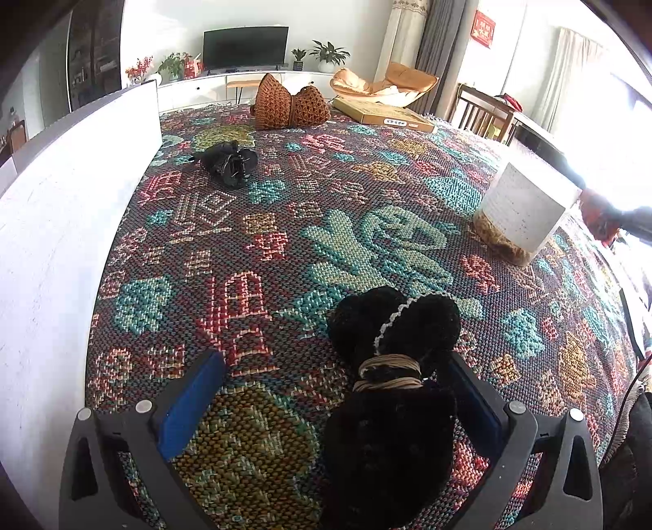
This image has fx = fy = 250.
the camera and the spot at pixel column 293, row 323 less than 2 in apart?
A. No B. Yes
A. No
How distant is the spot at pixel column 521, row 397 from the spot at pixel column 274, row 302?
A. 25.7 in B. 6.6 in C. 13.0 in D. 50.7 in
B. 6.6 in
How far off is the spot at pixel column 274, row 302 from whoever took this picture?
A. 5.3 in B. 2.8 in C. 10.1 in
A. 5.3 in
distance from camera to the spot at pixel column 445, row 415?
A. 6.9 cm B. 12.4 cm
A. 6.9 cm
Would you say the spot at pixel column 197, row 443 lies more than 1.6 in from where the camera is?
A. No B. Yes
B. Yes
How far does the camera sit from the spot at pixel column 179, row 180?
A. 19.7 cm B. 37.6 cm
A. 19.7 cm
